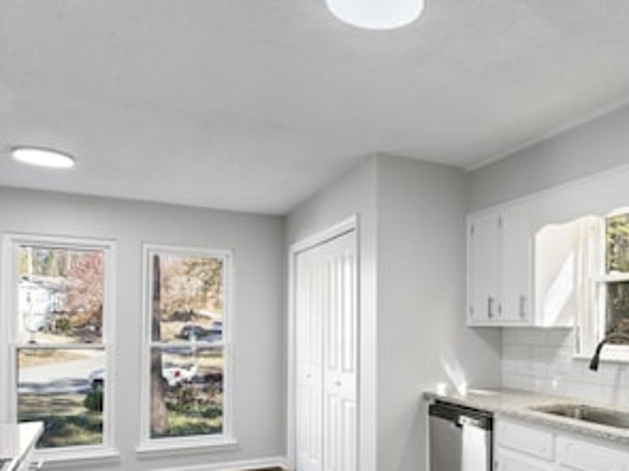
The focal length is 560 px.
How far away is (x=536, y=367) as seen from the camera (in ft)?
11.4

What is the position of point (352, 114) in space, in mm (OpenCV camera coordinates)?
(236, -631, 3179)

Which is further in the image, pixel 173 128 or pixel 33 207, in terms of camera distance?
pixel 33 207

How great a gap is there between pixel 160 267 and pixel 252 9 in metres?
3.59

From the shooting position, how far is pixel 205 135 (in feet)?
12.0

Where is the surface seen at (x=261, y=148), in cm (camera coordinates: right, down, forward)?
(-30, -52, 382)

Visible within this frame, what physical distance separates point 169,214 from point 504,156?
10.3 ft

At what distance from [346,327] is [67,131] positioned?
2.13 metres

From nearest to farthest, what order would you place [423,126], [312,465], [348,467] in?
[423,126], [348,467], [312,465]

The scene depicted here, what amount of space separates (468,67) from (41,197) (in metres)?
3.95

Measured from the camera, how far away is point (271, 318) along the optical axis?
566 cm

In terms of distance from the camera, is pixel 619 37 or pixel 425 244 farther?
pixel 425 244

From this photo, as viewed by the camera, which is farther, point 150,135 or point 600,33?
point 150,135

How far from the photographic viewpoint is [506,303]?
11.2ft

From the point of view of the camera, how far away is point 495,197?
373 cm

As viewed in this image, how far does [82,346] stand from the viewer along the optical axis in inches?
203

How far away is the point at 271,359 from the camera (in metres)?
5.61

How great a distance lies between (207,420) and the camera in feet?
17.6

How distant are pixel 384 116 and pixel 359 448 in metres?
2.15

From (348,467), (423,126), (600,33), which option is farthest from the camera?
(348,467)

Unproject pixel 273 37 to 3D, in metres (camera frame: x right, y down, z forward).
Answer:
(-0.13, -0.77, 2.45)

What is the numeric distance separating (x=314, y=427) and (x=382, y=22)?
358cm

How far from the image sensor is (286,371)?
5567mm
